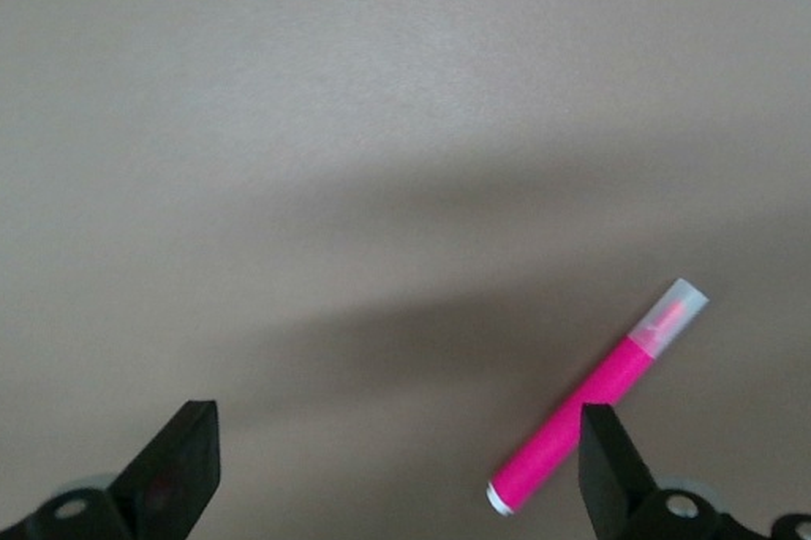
**Using the camera on my hand, how far up or down is the pink marker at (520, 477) from where I point (cm)? Answer in a sentence.**
For the arm to point straight at the pink marker, its up/down shift in the gripper's own frame is 7.6 centimeters down.

**Checking alignment with the pink marker: does the arm go left or right? Answer in a sentence.**
Compared with the jaws, the pink marker is off to the right.

